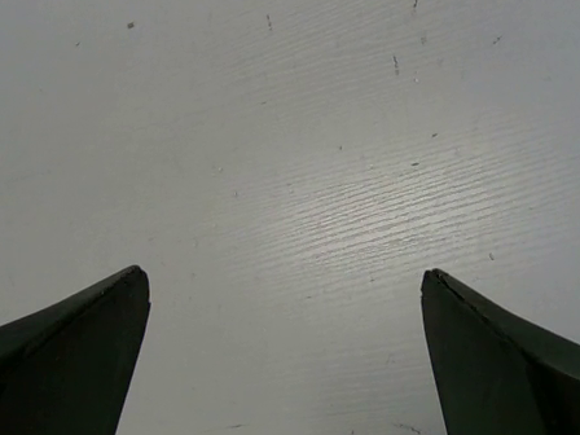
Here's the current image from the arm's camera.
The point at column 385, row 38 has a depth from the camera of 33.9 centimetres.
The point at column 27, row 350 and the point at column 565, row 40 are 32.3 centimetres apart.
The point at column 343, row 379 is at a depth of 31.7 centimetres.
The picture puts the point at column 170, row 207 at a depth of 38.3 centimetres.
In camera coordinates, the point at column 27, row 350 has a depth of 8.6 centimetres.
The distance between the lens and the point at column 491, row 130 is 30.5 centimetres.
